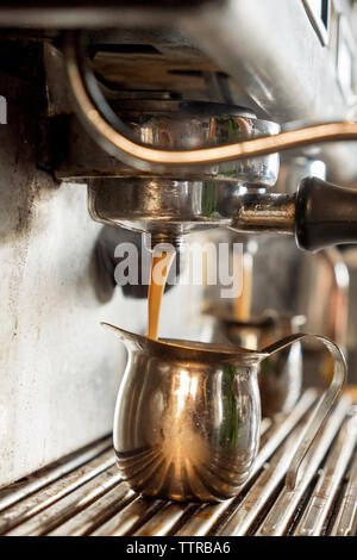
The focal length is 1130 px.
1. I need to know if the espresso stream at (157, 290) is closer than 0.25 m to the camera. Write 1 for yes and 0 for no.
0
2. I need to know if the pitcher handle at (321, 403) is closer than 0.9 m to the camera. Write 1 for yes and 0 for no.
1
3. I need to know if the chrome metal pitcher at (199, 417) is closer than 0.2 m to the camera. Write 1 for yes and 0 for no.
0
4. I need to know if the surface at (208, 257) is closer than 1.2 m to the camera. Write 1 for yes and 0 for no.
1
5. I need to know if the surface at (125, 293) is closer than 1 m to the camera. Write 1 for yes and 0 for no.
1
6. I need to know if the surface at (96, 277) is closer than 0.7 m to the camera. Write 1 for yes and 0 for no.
1
